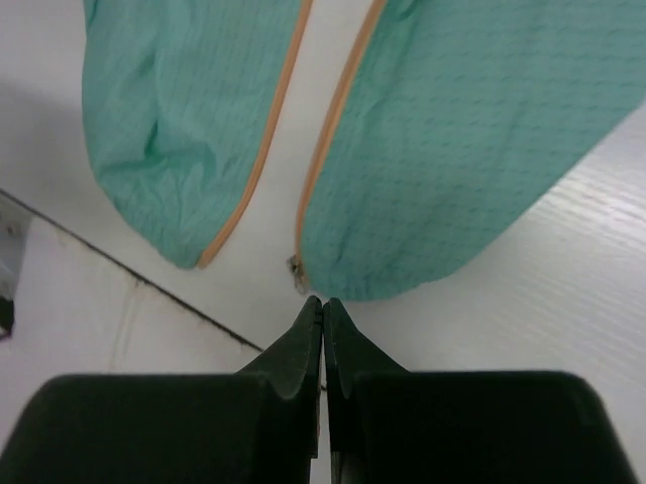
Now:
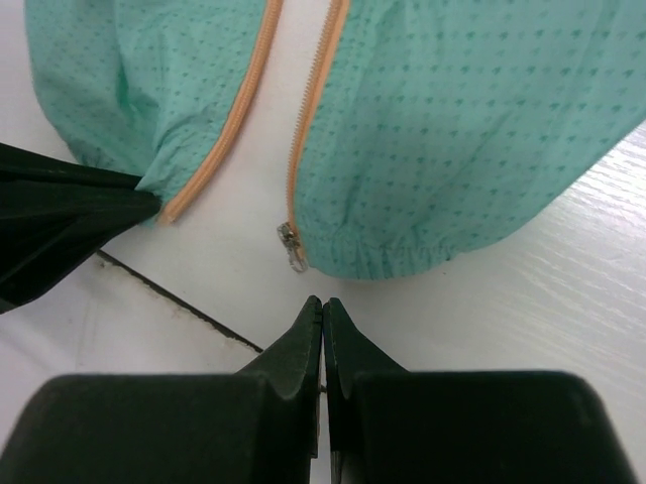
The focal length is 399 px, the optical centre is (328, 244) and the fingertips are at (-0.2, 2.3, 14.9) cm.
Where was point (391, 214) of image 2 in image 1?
[372, 255]
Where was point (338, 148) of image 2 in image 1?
[334, 207]
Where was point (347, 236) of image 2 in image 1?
[340, 269]
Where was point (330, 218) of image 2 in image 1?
[328, 256]
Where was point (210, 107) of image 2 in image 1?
[232, 180]
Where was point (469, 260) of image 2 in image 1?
[429, 287]
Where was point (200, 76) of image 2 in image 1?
[224, 154]
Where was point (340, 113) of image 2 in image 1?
[336, 179]
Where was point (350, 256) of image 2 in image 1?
[342, 284]
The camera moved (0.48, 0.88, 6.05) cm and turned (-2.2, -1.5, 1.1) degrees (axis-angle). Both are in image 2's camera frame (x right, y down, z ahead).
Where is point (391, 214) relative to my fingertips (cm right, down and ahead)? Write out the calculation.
Same point in image 1: (372, 255)
Lens distortion: small
With the camera's turn undone = (372, 255) rotated by (2.2, 1.5, -1.1) degrees = (383, 239)
Shift in y = 239 − 214 = 25 px
Pixels from centre = 239 − 244 = -5 px
Depth = (focal length × move down − pixels from centre × move ahead) ÷ shift = (399 × 0.88 − (-5) × 6.05) ÷ 25 = (351.12 − (-30.25)) ÷ 25 = 381.37 ÷ 25 = 15.3 cm
Right of the camera = (x − centre x) × depth ÷ focal length = (391 − 328) × 15.3 ÷ 399 = 2.4 cm
Down from the camera = (y − centre y) × depth ÷ focal length = (214 − 244) × 15.3 ÷ 399 = -1.2 cm
Offset = (right, down, depth) − fingertips = (2.4, -1.2, 15.3) − (-0.2, 2.3, 14.9) = (2.6, -3.5, 0.4) cm
Between the fingers? no
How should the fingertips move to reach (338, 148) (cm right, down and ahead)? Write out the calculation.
Same point in image 1: (334, 207)
Lens distortion: small
With the camera's turn undone = (334, 207) rotated by (2.2, 1.5, -1.1) degrees = (344, 191)
Shift in y = 191 − 148 = 43 px
Pixels from centre = 191 − 244 = -53 px
Depth = (focal length × move down − pixels from centre × move ahead) ÷ shift = (399 × 0.88 − (-53) × 6.05) ÷ 43 = (351.12 − (-320.65)) ÷ 43 = 671.77 ÷ 43 = 15.6 cm
Right of the camera = (x − centre x) × depth ÷ focal length = (338 − 328) × 15.6 ÷ 399 = 0.4 cm
Down from the camera = (y − centre y) × depth ÷ focal length = (148 − 244) × 15.6 ÷ 399 = -3.8 cm
Offset = (right, down, depth) − fingertips = (0.4, -3.8, 15.6) − (-0.2, 2.3, 14.9) = (0.6, -6.1, 0.7) cm
Between the fingers? no
